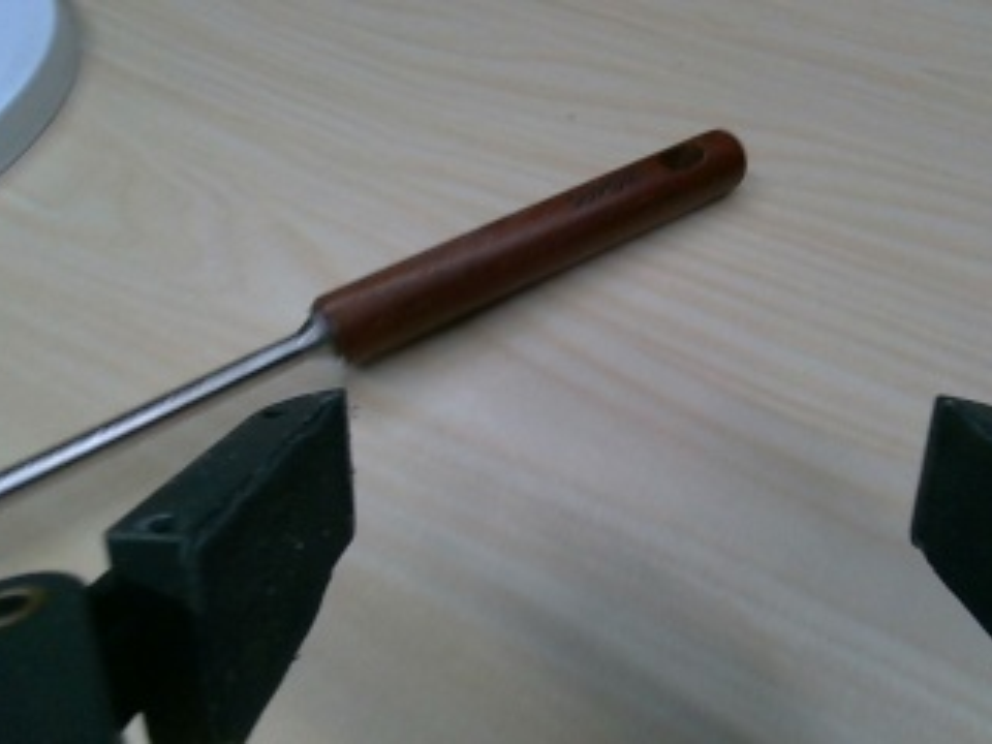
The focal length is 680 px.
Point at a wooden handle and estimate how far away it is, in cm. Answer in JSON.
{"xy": [382, 311], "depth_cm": 15.8}
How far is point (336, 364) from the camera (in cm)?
16.8
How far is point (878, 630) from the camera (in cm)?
13.3
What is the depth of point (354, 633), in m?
0.13
